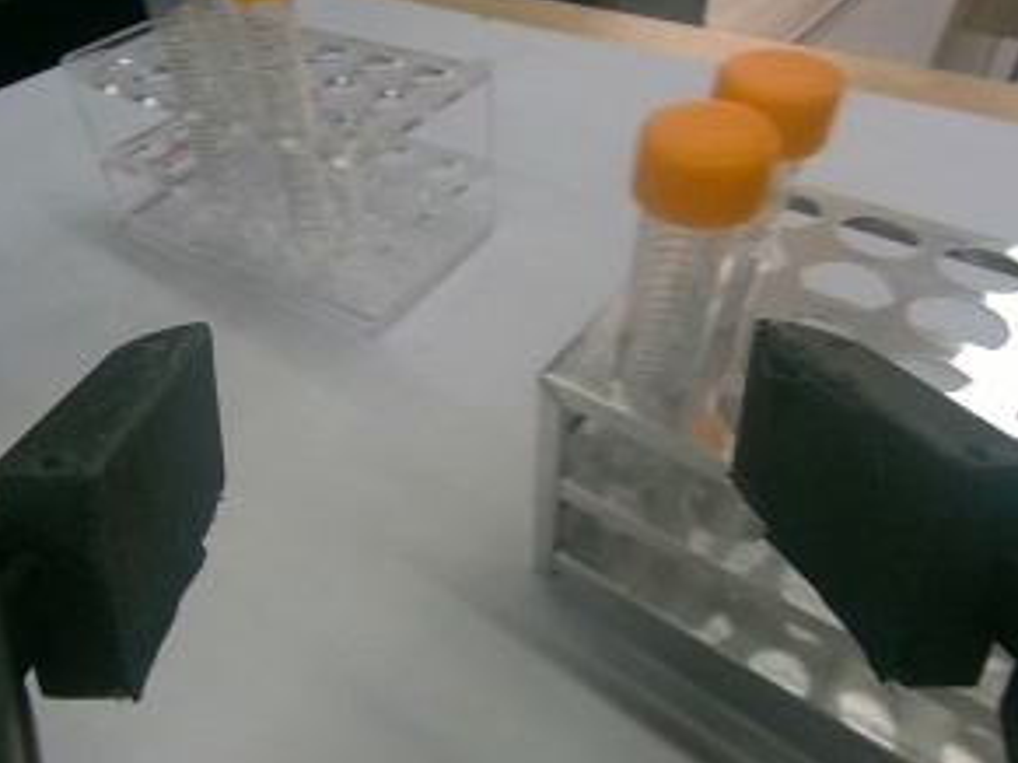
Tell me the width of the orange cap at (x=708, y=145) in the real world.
0.7 in
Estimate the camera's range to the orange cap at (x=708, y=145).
4.4 in
